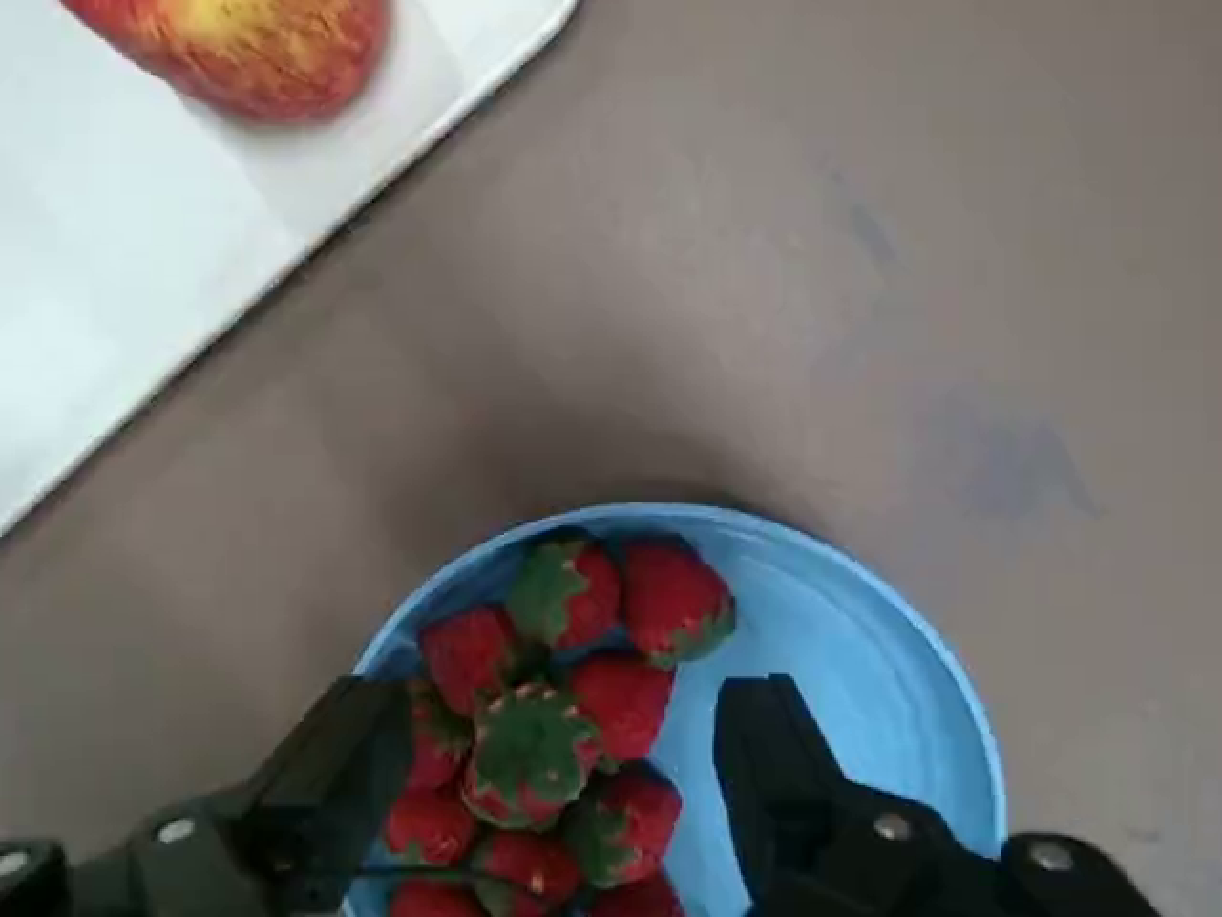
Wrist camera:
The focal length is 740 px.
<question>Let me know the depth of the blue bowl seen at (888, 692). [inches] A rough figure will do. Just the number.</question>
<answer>9</answer>
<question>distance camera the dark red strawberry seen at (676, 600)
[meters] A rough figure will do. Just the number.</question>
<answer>0.20</answer>
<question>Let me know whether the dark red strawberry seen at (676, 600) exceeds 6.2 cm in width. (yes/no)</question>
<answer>No.</answer>
